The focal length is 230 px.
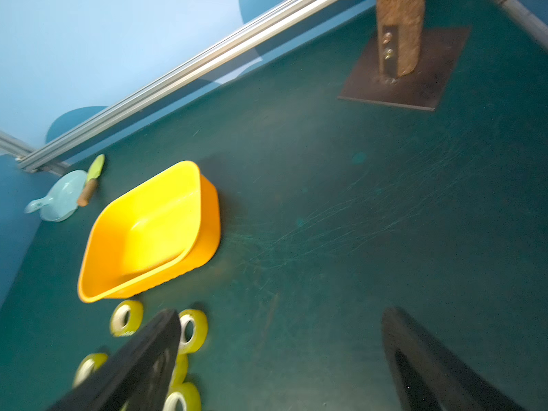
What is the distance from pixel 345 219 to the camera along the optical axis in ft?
0.989

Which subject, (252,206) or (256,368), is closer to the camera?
(256,368)

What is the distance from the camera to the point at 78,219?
593 mm

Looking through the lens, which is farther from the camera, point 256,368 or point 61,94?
point 61,94

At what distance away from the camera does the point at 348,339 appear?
0.814ft

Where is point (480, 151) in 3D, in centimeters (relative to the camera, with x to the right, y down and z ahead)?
(24.0, -5.9, 26.7)

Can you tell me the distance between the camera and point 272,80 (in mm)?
482

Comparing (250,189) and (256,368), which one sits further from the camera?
(250,189)

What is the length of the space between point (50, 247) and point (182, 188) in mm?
474

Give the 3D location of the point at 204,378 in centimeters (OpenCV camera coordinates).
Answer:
(-8.7, 20.3, 29.4)

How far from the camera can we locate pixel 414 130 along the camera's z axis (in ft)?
1.016

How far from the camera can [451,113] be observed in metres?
0.297

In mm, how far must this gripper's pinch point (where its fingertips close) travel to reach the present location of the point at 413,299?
205

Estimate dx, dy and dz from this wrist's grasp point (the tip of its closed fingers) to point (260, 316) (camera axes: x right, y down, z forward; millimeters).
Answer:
(-18, 83, 200)

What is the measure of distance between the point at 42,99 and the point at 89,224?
0.334 m

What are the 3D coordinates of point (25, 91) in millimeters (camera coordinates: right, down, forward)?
(-622, -265, 565)

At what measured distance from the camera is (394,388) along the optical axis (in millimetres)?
218

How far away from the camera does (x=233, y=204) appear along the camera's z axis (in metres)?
0.389

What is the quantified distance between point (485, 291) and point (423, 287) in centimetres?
4.9

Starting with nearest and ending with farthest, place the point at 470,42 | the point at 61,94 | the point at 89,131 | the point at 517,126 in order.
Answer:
the point at 517,126, the point at 470,42, the point at 61,94, the point at 89,131

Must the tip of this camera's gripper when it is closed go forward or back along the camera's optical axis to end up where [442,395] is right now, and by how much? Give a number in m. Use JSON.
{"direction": "back", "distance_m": 0.026}

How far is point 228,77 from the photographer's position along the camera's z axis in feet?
1.764

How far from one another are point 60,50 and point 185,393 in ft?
2.203

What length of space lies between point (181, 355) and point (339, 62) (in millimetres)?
510

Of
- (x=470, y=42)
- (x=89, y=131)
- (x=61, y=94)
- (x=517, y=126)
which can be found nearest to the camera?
(x=517, y=126)

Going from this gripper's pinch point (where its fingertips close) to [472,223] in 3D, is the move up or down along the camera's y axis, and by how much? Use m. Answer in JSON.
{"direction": "up", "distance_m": 0.031}

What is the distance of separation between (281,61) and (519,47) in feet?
1.239
